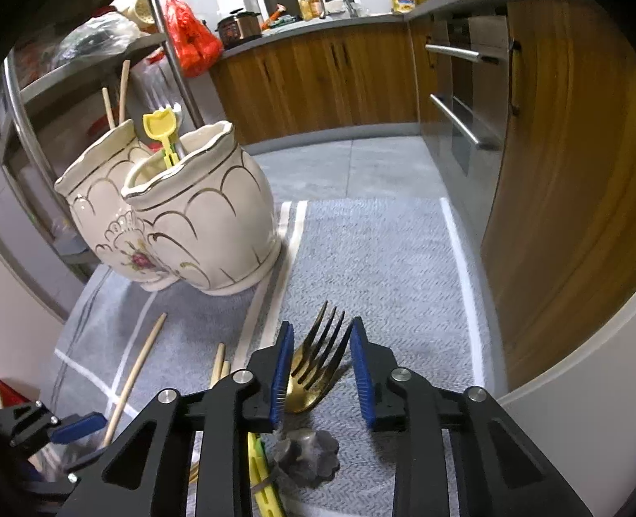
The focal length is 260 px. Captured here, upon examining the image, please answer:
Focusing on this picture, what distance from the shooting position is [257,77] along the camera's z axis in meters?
1.223

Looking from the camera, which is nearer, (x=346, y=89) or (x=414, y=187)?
(x=414, y=187)

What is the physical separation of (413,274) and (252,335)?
0.344 feet

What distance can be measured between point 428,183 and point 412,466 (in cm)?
116.4

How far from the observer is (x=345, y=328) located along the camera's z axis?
13.5 centimetres

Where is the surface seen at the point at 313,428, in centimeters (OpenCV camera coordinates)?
(-0.2, 8.0, 10.1)

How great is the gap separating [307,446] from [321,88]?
5.190 ft

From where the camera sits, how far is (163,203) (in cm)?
11.0

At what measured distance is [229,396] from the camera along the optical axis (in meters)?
0.065

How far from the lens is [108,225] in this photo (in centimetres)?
13.0

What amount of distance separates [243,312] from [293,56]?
1.516 m

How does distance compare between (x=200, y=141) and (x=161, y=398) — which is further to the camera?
(x=200, y=141)

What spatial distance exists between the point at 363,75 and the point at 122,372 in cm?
156.2

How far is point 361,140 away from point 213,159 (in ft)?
5.110

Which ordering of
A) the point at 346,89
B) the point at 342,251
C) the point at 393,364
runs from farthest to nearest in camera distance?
the point at 346,89, the point at 342,251, the point at 393,364

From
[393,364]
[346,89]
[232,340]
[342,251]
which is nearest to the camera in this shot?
[393,364]

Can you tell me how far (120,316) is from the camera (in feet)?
0.603

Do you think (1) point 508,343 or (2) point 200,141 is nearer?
(2) point 200,141

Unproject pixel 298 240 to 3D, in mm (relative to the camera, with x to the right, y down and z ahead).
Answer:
(-15, -14, 191)

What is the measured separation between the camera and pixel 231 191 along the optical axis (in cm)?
12.6

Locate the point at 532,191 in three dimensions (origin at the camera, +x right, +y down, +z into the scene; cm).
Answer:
(36.4, -11.8, 30.9)

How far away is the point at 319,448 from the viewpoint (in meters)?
0.087

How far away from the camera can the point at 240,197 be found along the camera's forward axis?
13.1 cm
